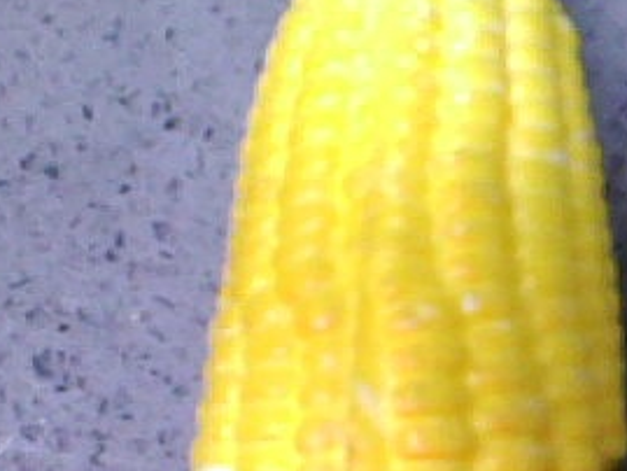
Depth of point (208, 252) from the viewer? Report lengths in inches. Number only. 6.6
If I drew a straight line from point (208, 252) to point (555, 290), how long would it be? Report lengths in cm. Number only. 6.7
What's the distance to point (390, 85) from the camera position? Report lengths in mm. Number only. 123
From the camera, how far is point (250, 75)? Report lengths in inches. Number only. 6.9
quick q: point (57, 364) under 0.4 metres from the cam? yes
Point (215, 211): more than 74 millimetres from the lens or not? yes
